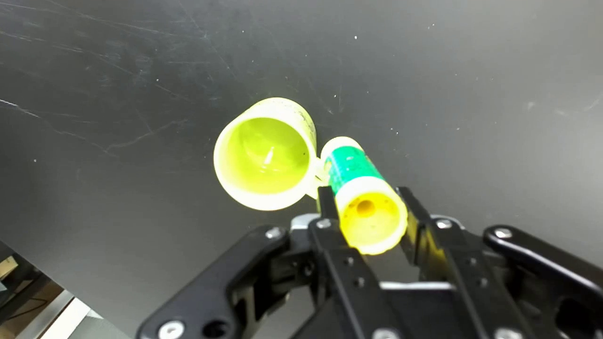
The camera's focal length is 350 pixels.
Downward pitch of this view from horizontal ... 70°
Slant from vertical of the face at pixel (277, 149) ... 89°
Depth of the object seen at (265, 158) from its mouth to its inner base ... 91mm
